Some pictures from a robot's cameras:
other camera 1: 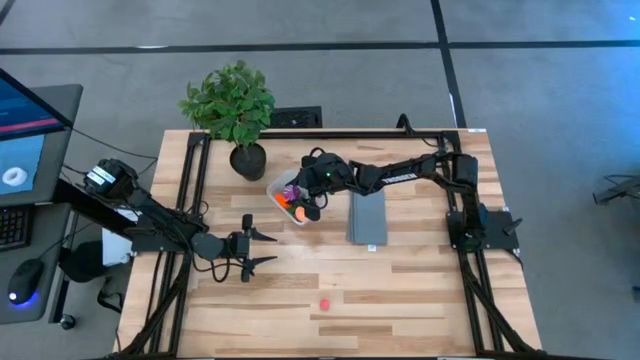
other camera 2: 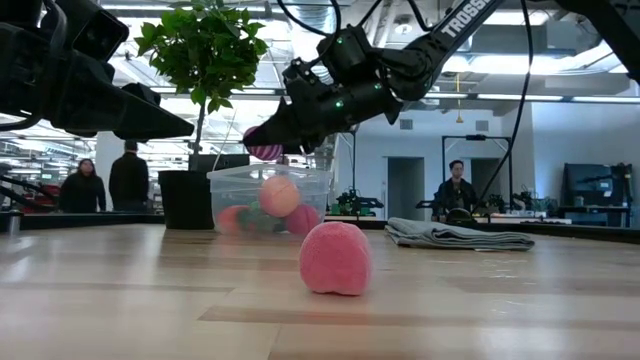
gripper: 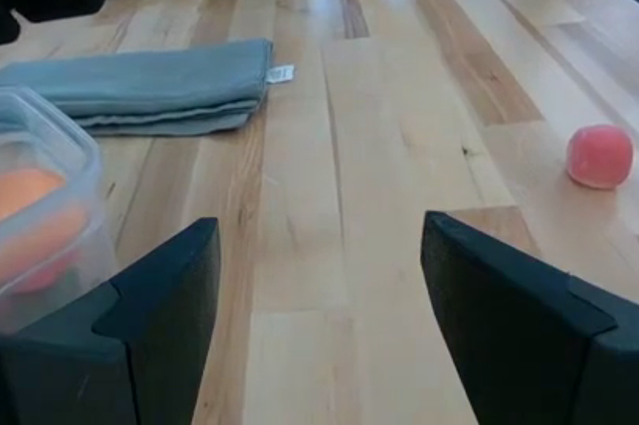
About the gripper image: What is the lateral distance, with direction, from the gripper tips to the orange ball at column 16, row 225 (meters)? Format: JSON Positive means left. {"left_m": 0.096}
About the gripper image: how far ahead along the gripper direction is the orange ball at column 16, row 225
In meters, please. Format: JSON {"estimate_m": 0.054}
